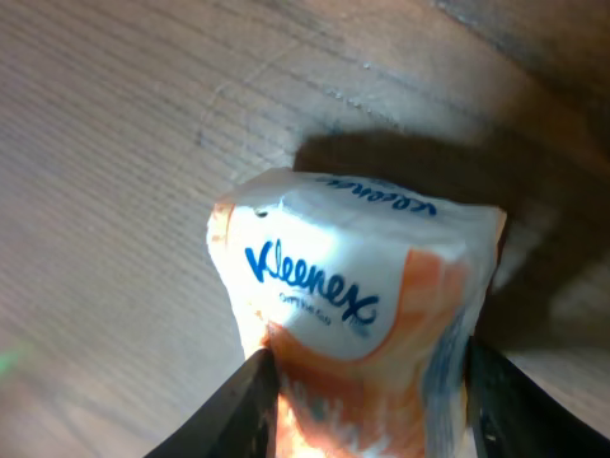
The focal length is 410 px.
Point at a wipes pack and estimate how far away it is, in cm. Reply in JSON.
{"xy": [353, 258], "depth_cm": 6.9}
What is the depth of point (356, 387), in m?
0.075
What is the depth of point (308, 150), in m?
0.094
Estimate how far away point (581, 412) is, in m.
0.096
